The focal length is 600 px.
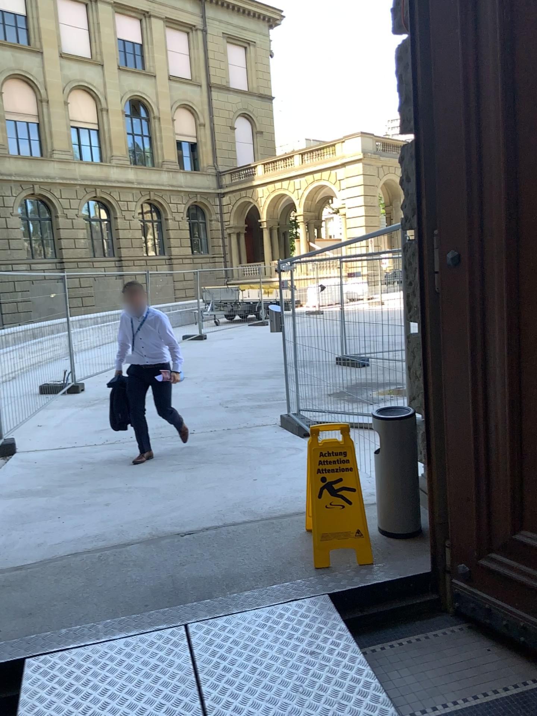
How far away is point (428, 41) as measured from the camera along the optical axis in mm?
2246

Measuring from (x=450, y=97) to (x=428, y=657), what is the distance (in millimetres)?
2120

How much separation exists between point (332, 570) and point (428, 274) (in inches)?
54.7

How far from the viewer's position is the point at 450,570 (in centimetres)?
254

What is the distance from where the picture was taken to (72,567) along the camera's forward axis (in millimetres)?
2926

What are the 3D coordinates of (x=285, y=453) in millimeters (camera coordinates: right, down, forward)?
(150, 860, 4973)

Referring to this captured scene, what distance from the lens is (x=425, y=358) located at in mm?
2488

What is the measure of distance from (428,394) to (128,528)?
190cm

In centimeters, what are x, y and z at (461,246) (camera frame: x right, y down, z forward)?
(73, -39, 225)

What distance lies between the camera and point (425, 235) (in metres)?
2.42

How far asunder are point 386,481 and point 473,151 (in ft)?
5.35

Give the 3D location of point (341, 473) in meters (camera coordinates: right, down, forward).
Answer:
(0.36, 0.59, 2.88)

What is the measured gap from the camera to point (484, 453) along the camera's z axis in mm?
2270

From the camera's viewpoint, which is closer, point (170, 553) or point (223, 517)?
point (170, 553)

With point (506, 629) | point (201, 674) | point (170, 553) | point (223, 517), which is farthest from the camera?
point (223, 517)

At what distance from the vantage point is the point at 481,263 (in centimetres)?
219

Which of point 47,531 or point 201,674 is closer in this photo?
point 201,674

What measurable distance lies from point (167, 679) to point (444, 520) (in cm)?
127

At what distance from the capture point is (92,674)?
2.12 metres

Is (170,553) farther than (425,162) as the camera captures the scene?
Yes

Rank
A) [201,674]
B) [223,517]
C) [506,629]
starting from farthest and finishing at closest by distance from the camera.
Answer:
1. [223,517]
2. [506,629]
3. [201,674]

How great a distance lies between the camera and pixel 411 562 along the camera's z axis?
9.06 ft

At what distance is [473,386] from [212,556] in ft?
4.98
